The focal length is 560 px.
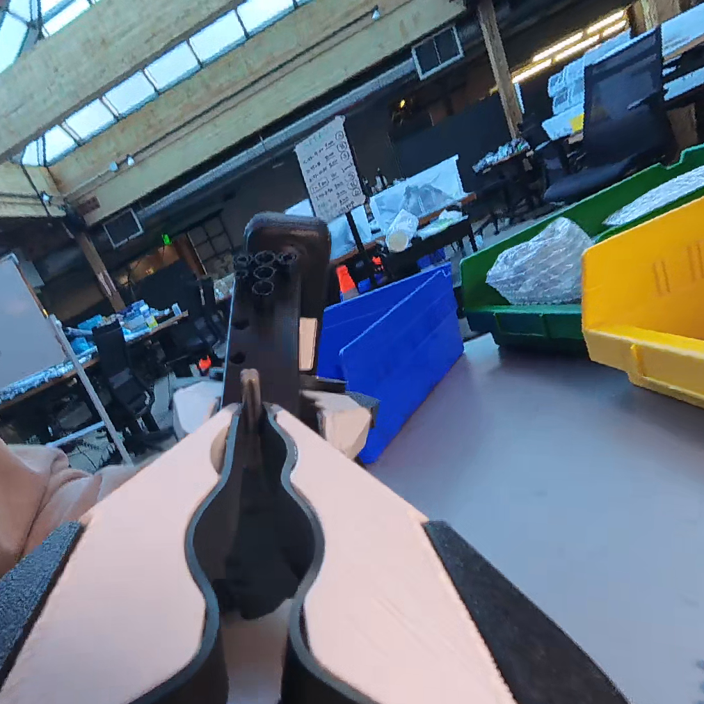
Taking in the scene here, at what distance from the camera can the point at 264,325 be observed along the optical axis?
0.198 metres

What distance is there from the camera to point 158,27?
194.90 inches

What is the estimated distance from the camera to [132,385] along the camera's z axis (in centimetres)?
381.6

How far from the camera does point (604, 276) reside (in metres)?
0.441

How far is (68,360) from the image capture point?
3.053 m

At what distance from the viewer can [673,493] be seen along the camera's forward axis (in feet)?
0.997

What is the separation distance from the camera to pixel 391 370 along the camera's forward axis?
531mm

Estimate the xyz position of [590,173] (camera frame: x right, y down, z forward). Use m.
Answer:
(1.341, -0.951, 3.863)

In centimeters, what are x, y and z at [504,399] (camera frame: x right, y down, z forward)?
(12.7, 5.1, 51.7)

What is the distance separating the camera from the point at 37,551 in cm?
7.7

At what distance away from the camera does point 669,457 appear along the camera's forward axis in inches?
13.37

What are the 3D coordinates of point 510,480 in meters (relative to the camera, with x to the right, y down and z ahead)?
(0.100, 0.089, 0.374)
